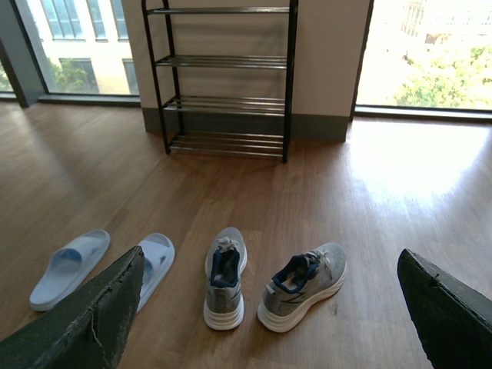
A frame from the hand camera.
Not the length, the width: how wide is the sneaker located at x=313, y=276 (mm)? Return JSON. Answer: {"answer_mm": 97}
